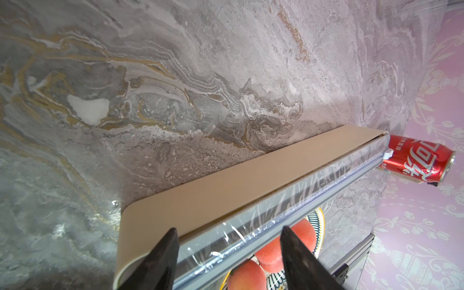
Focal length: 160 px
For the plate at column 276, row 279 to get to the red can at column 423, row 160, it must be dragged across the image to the right.
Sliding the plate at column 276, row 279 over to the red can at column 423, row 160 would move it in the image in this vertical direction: up.
